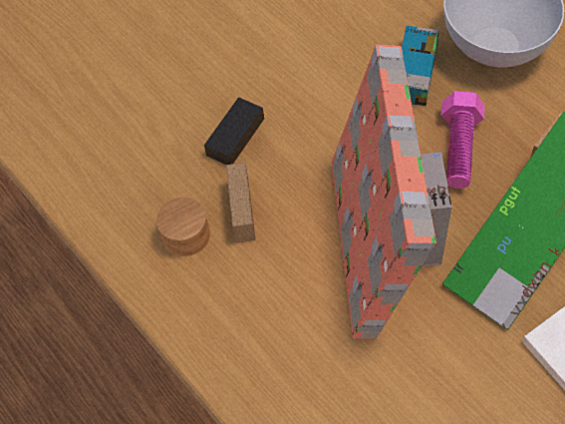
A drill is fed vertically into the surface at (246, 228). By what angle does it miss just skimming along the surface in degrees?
2°

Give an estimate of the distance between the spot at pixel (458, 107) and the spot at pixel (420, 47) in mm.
73 mm

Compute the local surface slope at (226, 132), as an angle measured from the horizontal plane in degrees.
0°

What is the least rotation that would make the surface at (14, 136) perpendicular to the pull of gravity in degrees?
0°

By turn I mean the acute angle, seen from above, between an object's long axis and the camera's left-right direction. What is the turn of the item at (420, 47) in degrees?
77°

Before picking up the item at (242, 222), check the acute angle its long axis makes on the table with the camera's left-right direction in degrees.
83°

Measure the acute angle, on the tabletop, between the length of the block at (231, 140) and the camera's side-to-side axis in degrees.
60°

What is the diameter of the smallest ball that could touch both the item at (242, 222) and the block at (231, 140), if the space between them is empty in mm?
15 mm

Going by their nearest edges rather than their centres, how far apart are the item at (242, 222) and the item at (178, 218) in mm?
19 mm

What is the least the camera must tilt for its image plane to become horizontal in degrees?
30°

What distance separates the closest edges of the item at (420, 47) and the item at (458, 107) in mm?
14 mm

